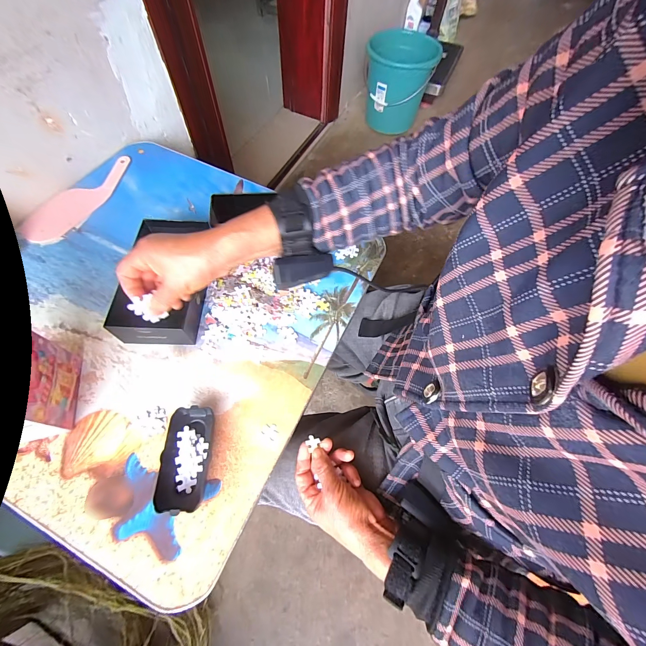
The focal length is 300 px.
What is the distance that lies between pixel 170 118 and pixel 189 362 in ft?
1.968

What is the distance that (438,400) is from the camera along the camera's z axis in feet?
0.891

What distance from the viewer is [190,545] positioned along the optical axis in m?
0.324

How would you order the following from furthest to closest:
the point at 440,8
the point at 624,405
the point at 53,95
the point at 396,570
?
the point at 440,8
the point at 53,95
the point at 396,570
the point at 624,405

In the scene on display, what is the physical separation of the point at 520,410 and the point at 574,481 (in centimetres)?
4.4

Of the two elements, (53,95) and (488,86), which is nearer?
(488,86)

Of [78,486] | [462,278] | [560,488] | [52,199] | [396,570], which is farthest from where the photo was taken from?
[52,199]

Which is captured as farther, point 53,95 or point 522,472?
point 53,95

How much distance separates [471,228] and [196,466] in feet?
1.225

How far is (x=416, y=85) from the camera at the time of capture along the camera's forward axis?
1.243 m

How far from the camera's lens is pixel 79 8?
46.9 centimetres

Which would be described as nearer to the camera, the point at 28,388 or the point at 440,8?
the point at 28,388

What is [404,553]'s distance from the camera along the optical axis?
1.000ft

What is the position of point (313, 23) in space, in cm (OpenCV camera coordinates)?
(-3.9, -121.3, 121.7)

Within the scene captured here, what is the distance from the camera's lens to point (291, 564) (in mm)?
715

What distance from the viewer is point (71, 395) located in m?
0.373

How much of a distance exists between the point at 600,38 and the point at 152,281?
1.349 ft

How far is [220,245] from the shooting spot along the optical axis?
0.307 metres

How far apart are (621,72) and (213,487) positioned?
459mm

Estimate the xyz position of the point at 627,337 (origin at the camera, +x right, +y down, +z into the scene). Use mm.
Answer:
(125, 6, 123)

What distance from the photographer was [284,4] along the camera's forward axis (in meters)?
1.112

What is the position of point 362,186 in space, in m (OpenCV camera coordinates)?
(0.042, -0.143, 0.315)

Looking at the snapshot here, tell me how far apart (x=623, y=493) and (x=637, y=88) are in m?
0.197
